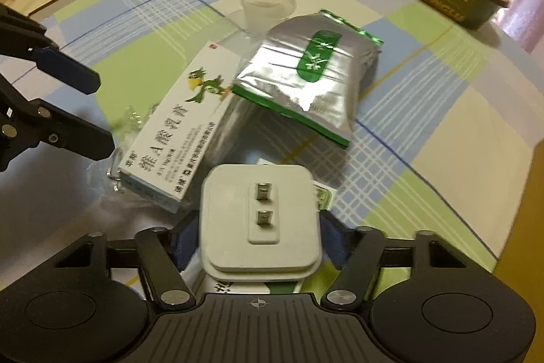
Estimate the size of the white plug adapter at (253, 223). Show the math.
Physical size ≈ 5.2 cm
Endpoints: (200, 223), (318, 223)
Apparent size = 318 - 200 = 118 px
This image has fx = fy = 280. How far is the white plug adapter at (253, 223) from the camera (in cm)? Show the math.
Distance from the camera = focal length × physical size / apparent size = 280 × 5.2 / 118 = 12.3 cm
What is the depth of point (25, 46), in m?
0.130
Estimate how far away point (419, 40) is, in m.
0.308
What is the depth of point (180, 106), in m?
0.167
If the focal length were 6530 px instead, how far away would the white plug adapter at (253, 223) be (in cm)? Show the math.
Distance from the camera = focal length × physical size / apparent size = 6530 × 5.2 / 118 = 287.8 cm
